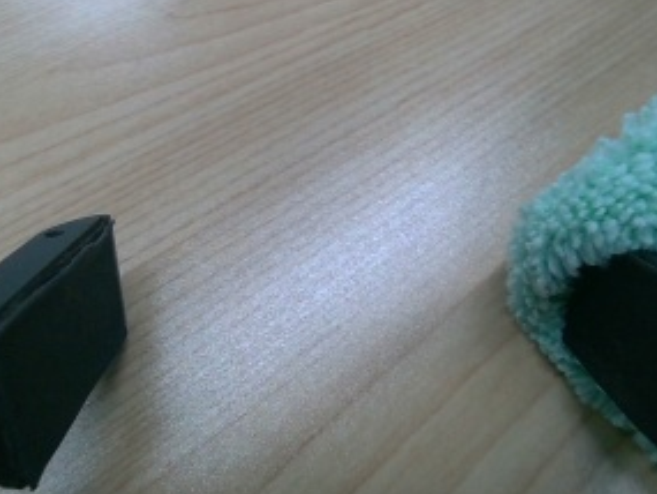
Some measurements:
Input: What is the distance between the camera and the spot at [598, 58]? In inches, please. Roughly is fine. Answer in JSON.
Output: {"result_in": 5}
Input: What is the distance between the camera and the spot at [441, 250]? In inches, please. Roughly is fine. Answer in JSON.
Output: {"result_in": 4}
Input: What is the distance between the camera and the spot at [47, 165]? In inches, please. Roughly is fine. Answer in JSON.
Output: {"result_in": 4}
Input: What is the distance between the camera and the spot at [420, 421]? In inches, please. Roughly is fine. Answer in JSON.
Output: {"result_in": 4}
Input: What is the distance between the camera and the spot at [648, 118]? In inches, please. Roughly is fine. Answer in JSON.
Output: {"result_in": 4}
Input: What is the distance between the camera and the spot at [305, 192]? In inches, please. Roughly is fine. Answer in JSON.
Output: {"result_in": 4}
